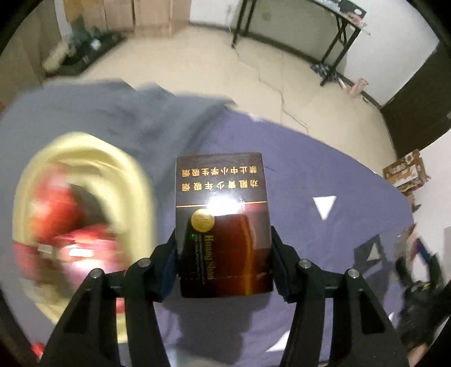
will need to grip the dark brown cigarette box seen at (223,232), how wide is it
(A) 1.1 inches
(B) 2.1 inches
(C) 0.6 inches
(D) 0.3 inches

B

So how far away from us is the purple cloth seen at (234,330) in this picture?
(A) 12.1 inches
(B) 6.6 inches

B

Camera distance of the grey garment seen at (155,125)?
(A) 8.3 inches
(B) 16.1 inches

A

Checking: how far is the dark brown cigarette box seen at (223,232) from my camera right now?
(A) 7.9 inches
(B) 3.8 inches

B

